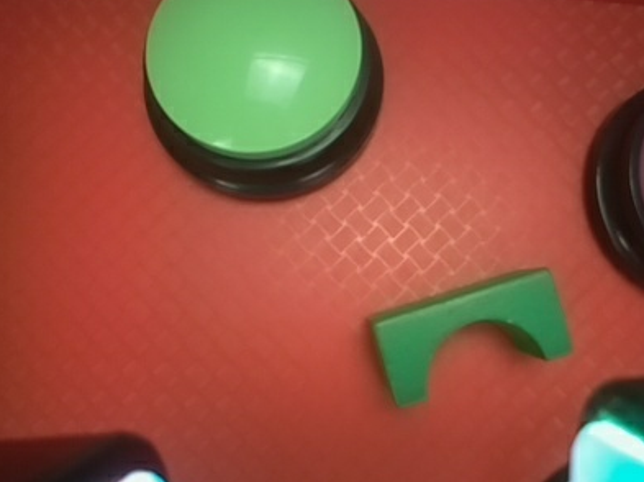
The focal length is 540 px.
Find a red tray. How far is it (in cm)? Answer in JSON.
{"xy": [76, 287], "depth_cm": 19.5}
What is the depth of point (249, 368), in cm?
19.7
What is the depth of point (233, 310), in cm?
19.8
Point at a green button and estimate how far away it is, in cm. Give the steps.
Location: (254, 35)
Opposite edges: (146, 54), (362, 54)
Span in the image = 362 − 146 = 216 px
Physical span ≈ 6.9 cm
Depth = focal length × physical span ÷ span in the image = 540 × 6.9 ÷ 216 = 17.2 cm
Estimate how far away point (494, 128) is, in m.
0.207
